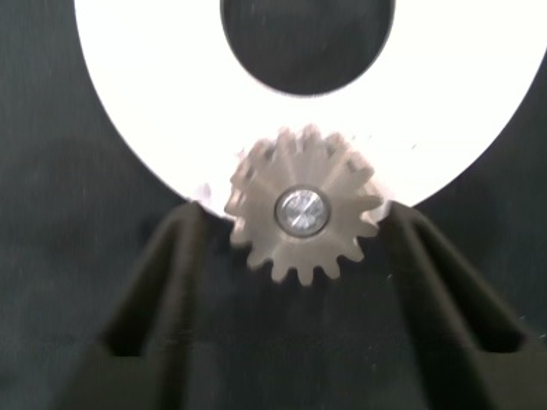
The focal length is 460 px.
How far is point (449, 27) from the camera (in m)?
0.13
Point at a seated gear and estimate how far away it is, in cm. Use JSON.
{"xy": [303, 206], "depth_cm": 11.2}
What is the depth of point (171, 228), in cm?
10.9
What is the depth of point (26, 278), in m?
0.18
